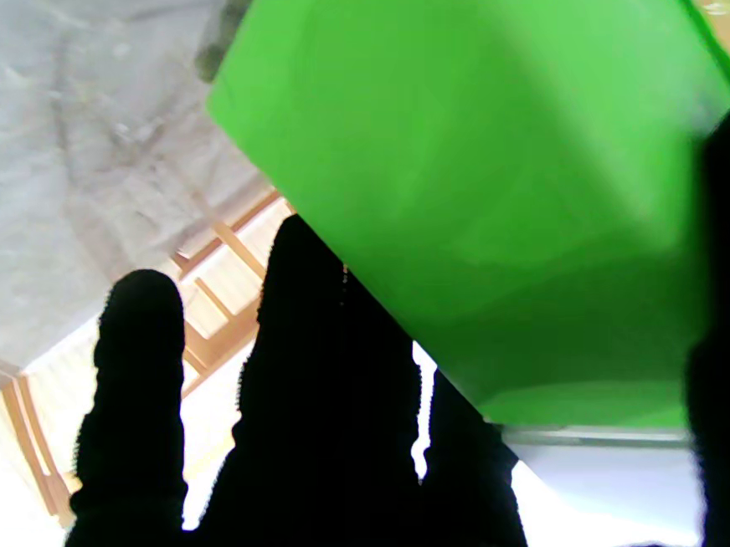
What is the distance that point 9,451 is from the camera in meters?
0.38

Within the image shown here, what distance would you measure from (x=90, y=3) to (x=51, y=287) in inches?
8.52

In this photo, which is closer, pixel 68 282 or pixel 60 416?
pixel 68 282

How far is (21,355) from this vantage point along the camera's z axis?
1.159 ft

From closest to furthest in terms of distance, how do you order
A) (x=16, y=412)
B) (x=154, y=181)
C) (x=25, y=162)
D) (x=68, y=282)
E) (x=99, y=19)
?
(x=99, y=19) < (x=25, y=162) < (x=154, y=181) < (x=68, y=282) < (x=16, y=412)

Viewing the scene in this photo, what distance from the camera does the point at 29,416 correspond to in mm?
385

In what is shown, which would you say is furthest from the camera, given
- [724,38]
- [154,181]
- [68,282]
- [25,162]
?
[724,38]

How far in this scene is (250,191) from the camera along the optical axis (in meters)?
0.44

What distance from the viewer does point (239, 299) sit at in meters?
0.45

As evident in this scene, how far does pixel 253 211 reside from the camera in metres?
0.46

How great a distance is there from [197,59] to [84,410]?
34.4cm

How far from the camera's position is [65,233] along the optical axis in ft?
0.78

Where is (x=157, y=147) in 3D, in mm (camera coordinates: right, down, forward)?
(-104, -63, 228)

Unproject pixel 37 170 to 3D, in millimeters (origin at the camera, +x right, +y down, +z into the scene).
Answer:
(-126, -40, 174)

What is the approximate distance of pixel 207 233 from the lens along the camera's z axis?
45.0 cm

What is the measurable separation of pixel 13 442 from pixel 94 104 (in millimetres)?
356

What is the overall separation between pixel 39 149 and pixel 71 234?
9.2 cm

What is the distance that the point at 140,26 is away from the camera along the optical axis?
0.15 metres

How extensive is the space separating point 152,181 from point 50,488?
29.7 centimetres

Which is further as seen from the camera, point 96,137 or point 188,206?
point 188,206

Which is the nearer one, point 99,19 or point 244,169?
point 99,19

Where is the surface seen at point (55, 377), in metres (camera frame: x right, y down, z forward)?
(-0.273, 0.092, 0.397)

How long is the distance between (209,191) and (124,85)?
0.18 m
